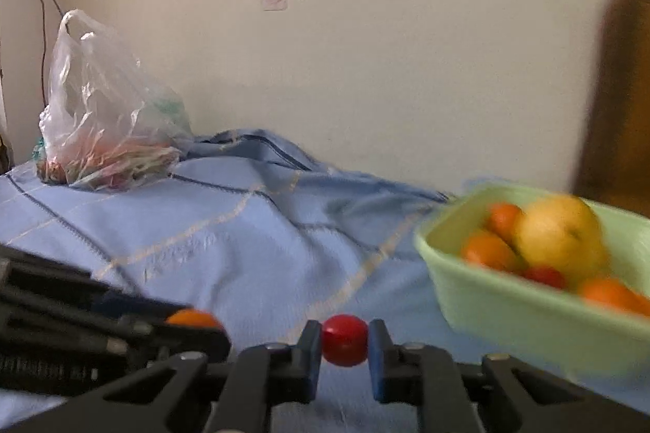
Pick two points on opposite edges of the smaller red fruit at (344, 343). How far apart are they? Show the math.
Actual span ≈ 2.0 cm
Edge pixels: (344, 314), (344, 367)
Apparent span = 367 - 314 = 53 px
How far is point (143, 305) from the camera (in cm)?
16.4
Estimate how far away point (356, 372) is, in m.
0.190
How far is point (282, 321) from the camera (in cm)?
22.4
